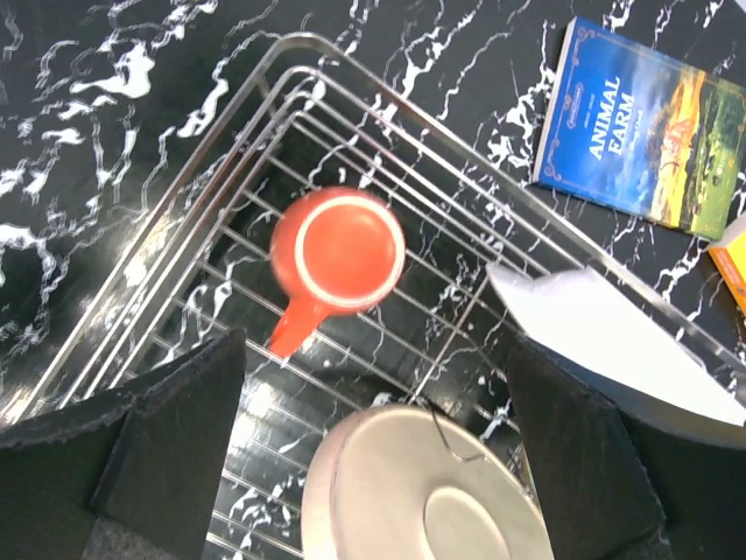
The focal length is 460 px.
sideways alignment to the orange mug ... left: 2 cm
the dish rack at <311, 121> lateral position vs fingertips ... left: 5 cm
forward gap from the fingertips along the gripper's pointing direction to the orange mug ... 8 cm
jaw tip to the cream plate at <387, 495> distance ... 15 cm
the dish rack range from camera ... 35 cm
